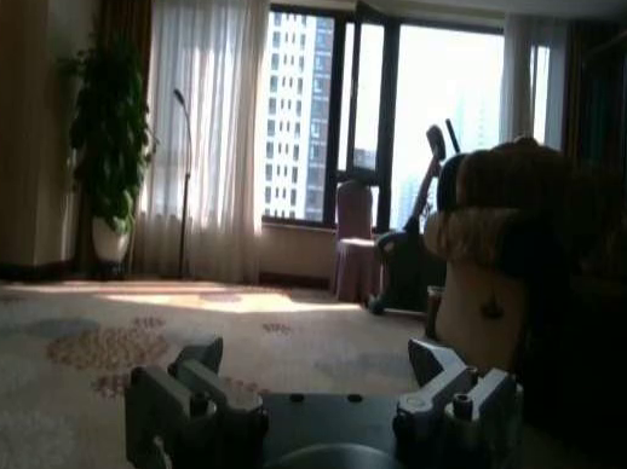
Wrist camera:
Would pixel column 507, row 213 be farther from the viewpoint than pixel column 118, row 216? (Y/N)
N
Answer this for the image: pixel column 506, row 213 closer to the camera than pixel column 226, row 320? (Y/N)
Y
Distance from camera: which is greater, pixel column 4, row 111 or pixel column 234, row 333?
My answer is pixel column 4, row 111.
